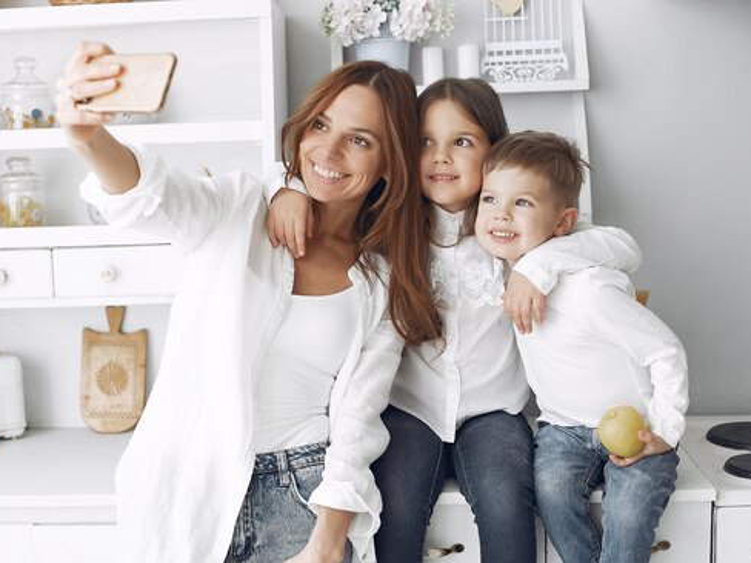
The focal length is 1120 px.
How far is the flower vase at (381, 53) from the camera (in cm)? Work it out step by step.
Endpoints: (351, 46), (409, 59)
Physical span ≈ 12.6 cm
Span in pixels = sqrt((409 - 351)^2 + (59 - 46)^2) = 59 px
Distance from the camera = focal length * physical span / span in pixels = 1120 * 12.6 / 59 = 239.2 cm
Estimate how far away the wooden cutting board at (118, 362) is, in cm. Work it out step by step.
Endpoints: (116, 305), (113, 434)
Physical span ≈ 29.9 cm
Span in pixels = sqrt((116 - 113)^2 + (434 - 305)^2) = 129 px
Distance from the camera = focal length * physical span / span in pixels = 1120 * 29.9 / 129 = 259.6 cm
